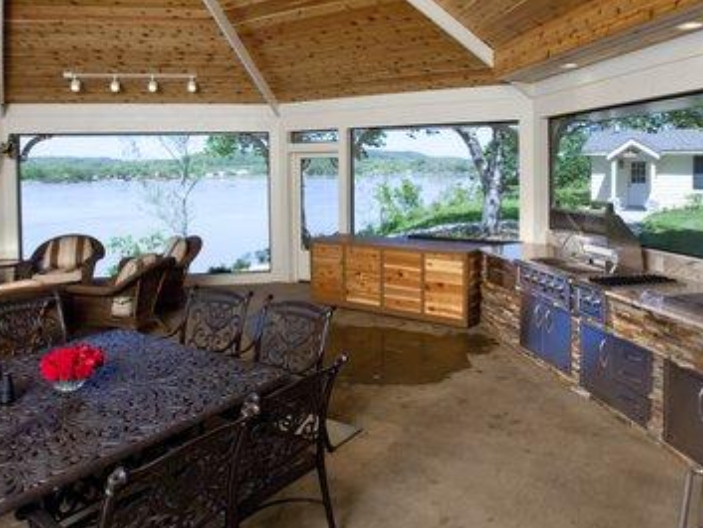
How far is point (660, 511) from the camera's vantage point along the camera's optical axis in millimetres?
2758

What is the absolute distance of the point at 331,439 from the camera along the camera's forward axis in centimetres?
364

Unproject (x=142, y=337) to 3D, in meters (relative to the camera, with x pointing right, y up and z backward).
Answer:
(-1.18, -0.41, -3.42)

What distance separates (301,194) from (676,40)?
5547 millimetres

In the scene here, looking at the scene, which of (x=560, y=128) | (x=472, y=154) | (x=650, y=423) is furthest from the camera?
(x=472, y=154)

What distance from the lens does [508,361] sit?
16.4ft

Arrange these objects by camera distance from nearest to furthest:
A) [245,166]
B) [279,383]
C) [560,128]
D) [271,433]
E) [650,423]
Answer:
[271,433]
[279,383]
[650,423]
[560,128]
[245,166]

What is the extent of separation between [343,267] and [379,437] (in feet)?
11.7

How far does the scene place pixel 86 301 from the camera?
5.96 metres

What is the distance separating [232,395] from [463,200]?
516 cm

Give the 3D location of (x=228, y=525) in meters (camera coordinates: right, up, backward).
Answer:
(-0.42, -0.89, -2.09)

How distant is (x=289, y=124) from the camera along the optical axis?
8216 mm

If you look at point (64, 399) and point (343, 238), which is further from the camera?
point (343, 238)

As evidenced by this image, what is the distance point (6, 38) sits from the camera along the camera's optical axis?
6.41 m

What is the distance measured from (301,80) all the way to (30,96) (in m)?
3.48

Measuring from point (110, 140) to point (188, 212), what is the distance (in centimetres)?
144

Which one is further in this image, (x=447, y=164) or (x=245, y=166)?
(x=245, y=166)

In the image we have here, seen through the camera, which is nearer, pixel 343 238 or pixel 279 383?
pixel 279 383

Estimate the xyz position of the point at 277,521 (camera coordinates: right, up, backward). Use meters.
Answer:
(-0.34, -1.20, -2.84)

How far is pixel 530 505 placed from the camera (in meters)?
2.86

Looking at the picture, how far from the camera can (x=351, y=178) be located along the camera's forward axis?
25.9ft

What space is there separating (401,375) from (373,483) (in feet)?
5.52

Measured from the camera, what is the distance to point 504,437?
359cm
